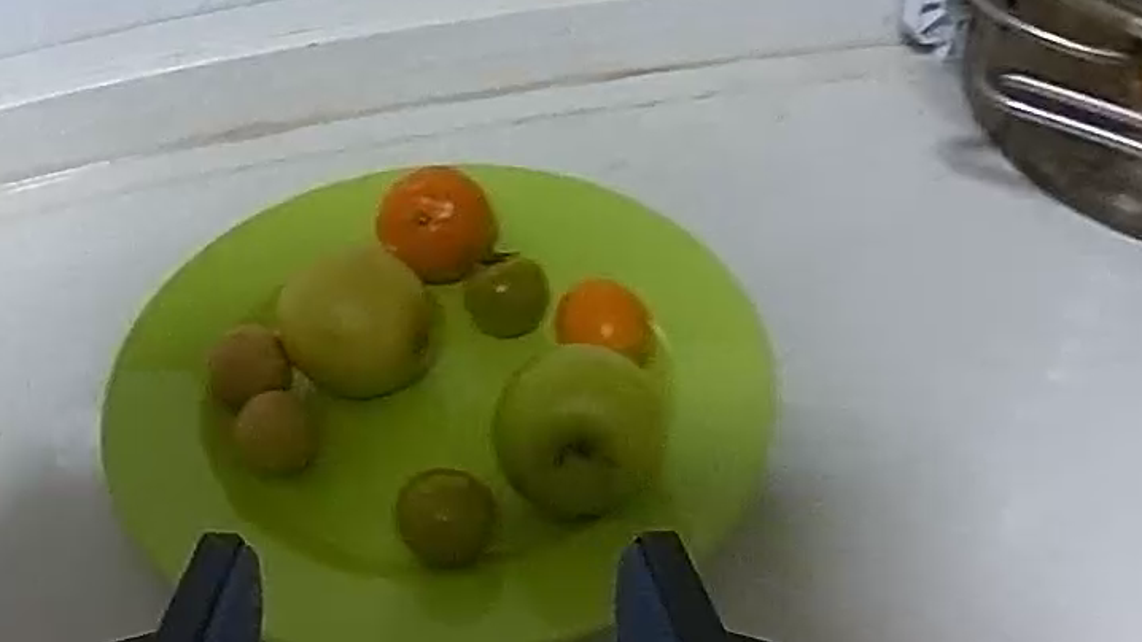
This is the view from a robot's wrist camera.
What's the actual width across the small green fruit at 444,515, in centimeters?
2.8 cm
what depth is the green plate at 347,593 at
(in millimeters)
265 mm
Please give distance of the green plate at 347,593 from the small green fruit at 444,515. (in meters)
0.035 m
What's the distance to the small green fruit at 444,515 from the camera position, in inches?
10.5 in
